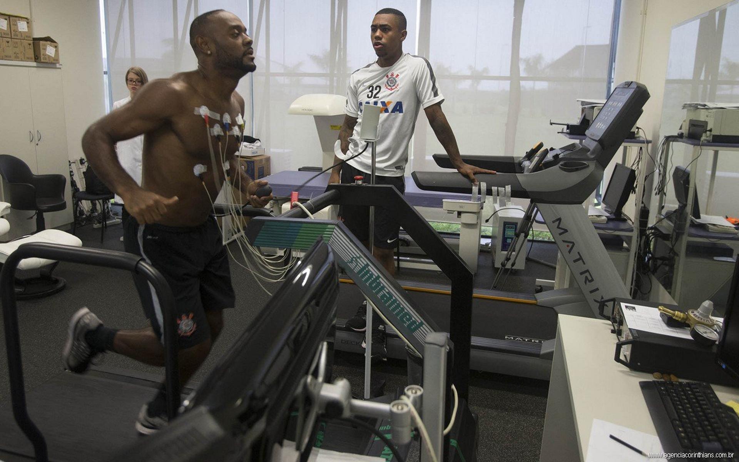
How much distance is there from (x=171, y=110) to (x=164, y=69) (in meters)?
5.33

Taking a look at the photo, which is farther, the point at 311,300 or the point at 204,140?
the point at 204,140

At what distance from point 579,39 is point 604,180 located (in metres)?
1.46

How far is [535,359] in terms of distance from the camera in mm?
2725

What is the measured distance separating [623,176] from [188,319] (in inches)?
128

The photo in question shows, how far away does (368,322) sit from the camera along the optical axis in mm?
2086

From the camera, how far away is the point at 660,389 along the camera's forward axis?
1321 millimetres

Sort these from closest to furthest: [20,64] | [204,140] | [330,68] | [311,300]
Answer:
[311,300] < [204,140] < [20,64] < [330,68]

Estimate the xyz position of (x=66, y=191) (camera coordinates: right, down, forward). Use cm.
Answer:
(-324, -42, 575)

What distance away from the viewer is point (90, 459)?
1868 millimetres

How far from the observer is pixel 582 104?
473 cm

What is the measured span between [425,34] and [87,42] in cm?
401

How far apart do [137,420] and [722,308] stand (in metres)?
2.70

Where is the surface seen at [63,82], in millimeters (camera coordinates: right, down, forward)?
(-3469, -1683, 6090)

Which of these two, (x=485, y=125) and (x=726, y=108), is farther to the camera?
(x=485, y=125)

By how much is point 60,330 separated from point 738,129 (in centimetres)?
404

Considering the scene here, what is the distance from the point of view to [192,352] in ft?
6.42

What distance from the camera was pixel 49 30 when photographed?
5.80 meters

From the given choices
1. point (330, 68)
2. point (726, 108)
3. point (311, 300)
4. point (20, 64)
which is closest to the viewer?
point (311, 300)

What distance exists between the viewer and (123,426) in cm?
208

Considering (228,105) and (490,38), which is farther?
(490,38)

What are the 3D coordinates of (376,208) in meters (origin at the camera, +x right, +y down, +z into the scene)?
(0.04, -0.14, 3.38)

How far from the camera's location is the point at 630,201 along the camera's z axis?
4988 mm
